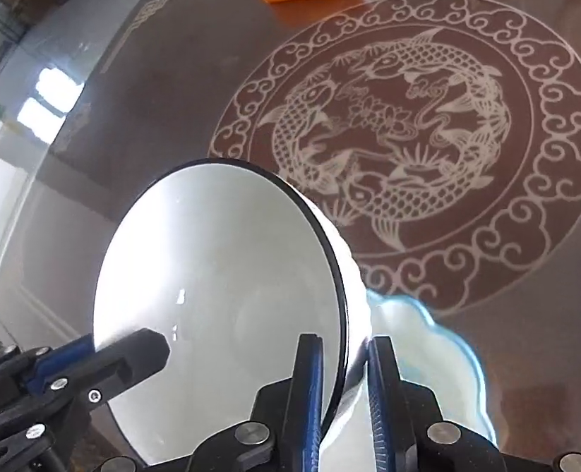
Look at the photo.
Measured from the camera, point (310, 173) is 0.359 m away.
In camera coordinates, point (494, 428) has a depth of 0.217 m.
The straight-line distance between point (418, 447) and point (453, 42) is 0.353 m.
